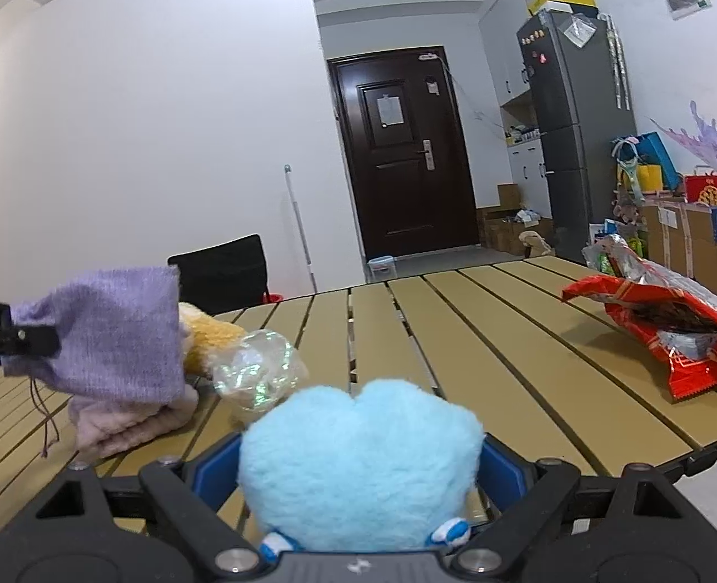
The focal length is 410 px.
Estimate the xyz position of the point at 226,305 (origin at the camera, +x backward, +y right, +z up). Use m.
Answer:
(-1.415, -0.465, -0.045)

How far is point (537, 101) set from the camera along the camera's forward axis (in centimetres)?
258.8

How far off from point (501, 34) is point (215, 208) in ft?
10.686

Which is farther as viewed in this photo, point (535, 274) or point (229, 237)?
point (229, 237)

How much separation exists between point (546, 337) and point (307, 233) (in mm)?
1602

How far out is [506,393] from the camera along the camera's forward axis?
0.257 meters

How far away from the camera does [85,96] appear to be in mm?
1673

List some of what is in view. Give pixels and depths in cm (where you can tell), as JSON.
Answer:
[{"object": "crumpled clear wrapper", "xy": [257, 372]}, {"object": "blue plush", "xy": [360, 463], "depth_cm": 9.2}]

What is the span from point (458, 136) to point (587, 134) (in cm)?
187.7

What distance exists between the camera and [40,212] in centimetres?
178.7

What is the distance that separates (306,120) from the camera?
1.757m

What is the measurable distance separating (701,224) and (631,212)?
2.970ft

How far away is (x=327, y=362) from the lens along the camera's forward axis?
0.377m

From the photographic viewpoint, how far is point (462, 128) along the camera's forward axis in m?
3.941

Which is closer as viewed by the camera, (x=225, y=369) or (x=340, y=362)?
(x=225, y=369)

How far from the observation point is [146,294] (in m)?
0.258

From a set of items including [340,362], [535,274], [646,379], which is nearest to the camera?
[646,379]

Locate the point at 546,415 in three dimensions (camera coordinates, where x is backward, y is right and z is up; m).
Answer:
(-0.221, 0.113, -0.071)
